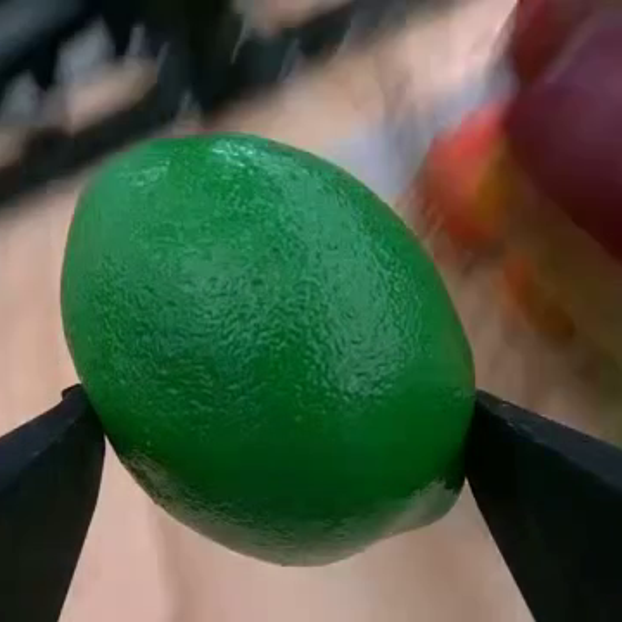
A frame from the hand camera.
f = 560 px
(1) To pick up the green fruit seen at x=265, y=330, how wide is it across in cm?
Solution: Approx. 6.1 cm
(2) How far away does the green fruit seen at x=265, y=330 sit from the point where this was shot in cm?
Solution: Approx. 8.2 cm
